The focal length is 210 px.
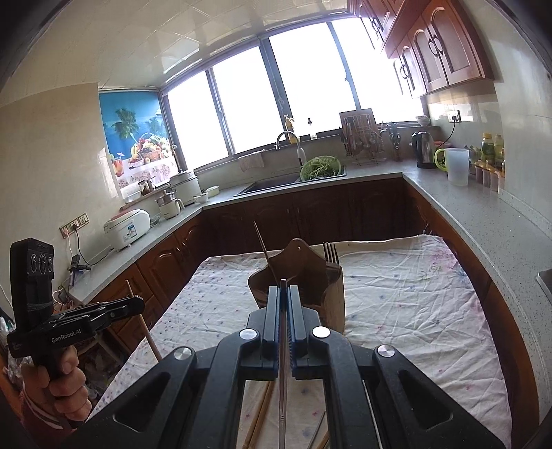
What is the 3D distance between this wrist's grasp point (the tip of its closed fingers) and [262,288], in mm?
251

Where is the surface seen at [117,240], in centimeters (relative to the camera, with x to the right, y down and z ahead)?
(-108.3, 2.6, 110.1)

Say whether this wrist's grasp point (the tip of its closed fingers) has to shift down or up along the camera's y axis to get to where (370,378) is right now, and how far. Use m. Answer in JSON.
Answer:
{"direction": "down", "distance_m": 0.017}

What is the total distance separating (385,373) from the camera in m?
0.055

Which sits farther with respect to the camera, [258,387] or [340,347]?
[258,387]

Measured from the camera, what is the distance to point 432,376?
0.208 meters

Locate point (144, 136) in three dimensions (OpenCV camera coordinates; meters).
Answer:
(-1.432, -1.055, 1.704)

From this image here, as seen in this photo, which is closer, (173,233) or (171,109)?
(173,233)

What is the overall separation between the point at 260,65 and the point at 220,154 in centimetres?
106.9

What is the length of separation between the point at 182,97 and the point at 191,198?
4.340 feet

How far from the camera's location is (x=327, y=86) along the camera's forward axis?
1532mm

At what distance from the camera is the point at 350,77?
142.1 cm

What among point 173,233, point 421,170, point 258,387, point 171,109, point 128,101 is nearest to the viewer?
point 258,387

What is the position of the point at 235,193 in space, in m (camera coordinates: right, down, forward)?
(-0.358, -0.337, 1.623)

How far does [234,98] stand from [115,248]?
5.815ft

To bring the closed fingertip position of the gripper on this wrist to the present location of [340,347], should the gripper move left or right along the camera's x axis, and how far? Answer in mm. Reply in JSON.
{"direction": "right", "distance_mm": 22}

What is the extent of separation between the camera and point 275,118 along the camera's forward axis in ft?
5.965

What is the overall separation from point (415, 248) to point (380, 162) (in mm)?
1140

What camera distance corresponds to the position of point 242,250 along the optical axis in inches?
65.31

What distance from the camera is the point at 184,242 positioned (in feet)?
4.527

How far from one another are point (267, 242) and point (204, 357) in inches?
58.68

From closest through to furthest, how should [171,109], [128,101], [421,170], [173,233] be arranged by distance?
[421,170], [173,233], [128,101], [171,109]

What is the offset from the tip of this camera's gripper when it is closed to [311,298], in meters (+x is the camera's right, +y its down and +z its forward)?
(0.049, 0.063, 0.204)

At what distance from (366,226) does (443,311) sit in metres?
1.029

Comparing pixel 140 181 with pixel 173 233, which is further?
pixel 140 181

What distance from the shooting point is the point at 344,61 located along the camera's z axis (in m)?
1.355

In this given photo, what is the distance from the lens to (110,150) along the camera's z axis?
1.333m
